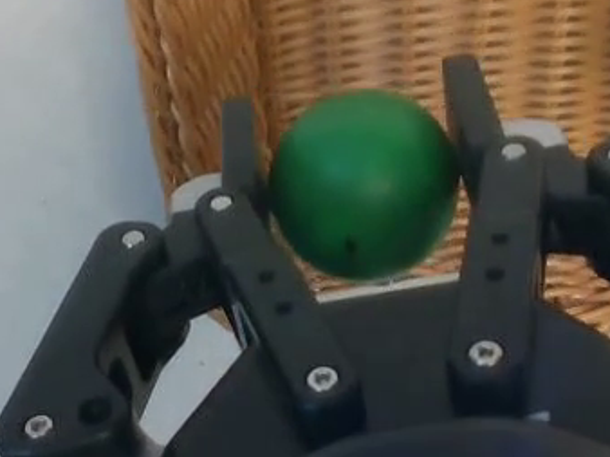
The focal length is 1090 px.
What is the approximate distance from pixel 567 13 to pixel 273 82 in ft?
0.33

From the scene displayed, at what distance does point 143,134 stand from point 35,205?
0.06 m

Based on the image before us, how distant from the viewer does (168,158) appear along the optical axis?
0.35 m

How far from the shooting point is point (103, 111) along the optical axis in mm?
424

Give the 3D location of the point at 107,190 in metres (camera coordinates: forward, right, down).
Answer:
(0.446, -0.081, -0.016)

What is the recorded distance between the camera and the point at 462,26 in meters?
0.38

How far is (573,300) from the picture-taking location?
1.298 ft

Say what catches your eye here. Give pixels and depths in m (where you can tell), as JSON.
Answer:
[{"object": "green ball", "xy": [363, 183]}, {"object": "wicker basket", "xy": [184, 47], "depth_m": 0.340}]

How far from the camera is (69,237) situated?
462 mm

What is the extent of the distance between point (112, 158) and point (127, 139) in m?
0.01

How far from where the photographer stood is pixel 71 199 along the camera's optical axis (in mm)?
451

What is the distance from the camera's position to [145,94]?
343 mm

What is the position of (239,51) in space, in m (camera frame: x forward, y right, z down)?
(0.377, -0.023, -0.060)

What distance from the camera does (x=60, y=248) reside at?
1.531 ft
